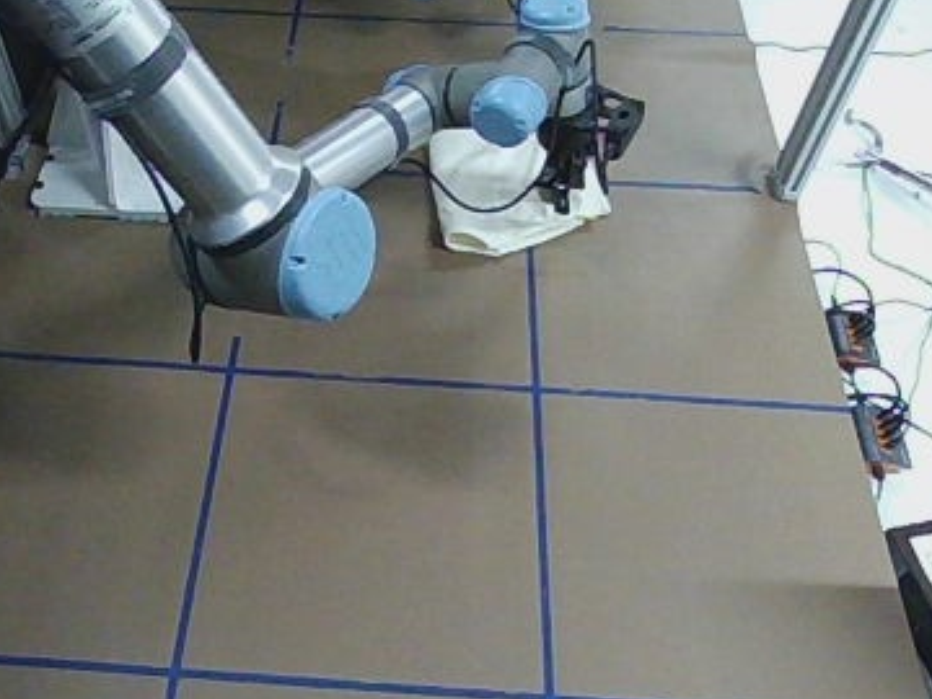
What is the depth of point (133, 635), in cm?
104.0
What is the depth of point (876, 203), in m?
1.581
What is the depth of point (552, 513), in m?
1.132
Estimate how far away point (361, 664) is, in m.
1.024
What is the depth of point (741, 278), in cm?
134.5
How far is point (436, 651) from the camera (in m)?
1.032
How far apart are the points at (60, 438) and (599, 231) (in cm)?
80.8
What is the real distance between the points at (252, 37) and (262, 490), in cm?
90.4
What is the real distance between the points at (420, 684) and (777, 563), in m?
0.437
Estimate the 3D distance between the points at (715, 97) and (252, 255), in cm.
110.2
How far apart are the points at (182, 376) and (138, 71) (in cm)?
59.3
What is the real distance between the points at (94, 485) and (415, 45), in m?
0.973
